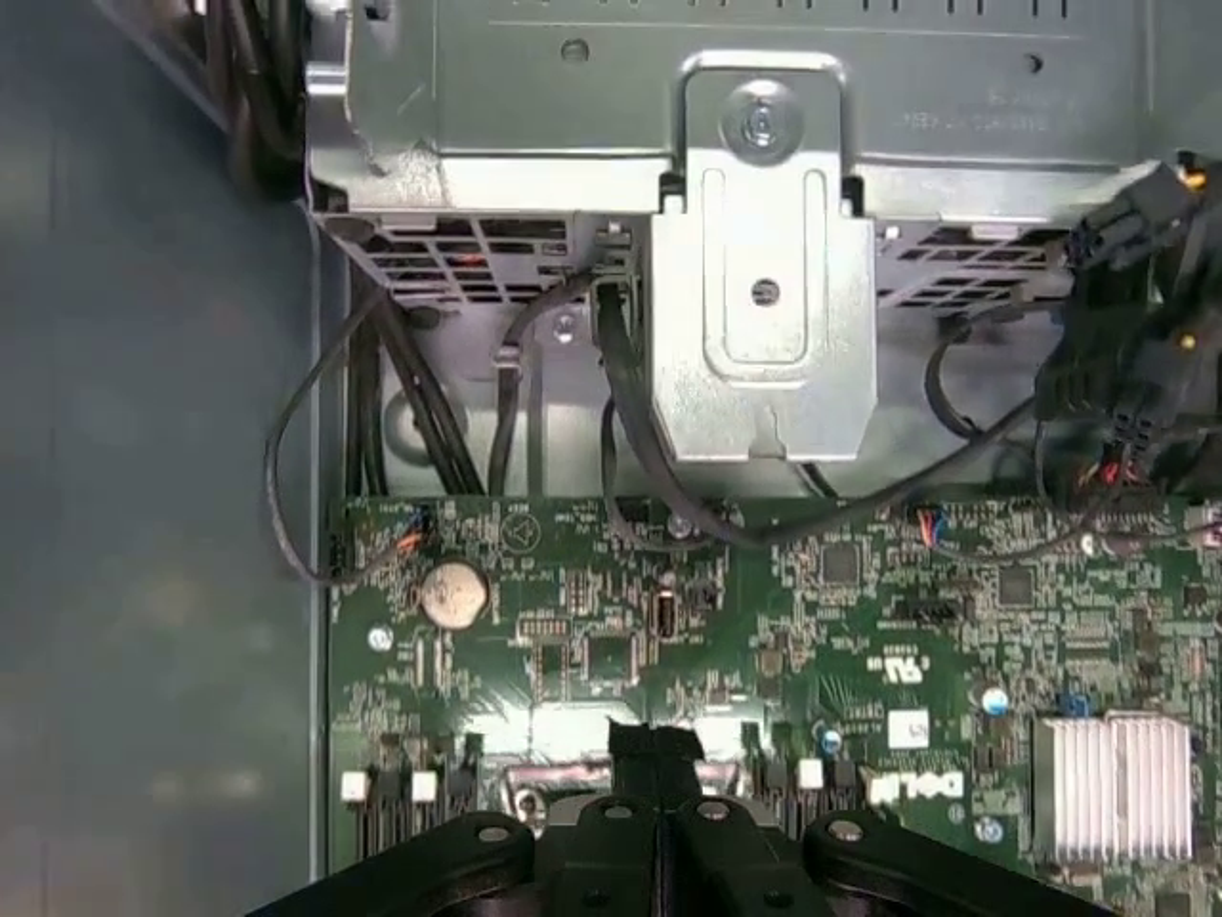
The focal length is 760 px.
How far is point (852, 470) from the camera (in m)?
0.261
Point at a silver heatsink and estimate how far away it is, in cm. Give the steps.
Position in the image: (1114, 774)
Endpoints: (1033, 789), (1189, 786)
Size in the image = √((1189 - 1033)² + (789 - 786)²) = 156 px
True size ≈ 5.0 cm
Depth = focal length × true size / size in the image = 760 × 5.0 / 156 = 24.4 cm
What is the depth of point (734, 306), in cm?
16.3
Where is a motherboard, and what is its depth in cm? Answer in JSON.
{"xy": [1024, 707], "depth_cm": 24.9}
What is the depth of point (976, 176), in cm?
16.9
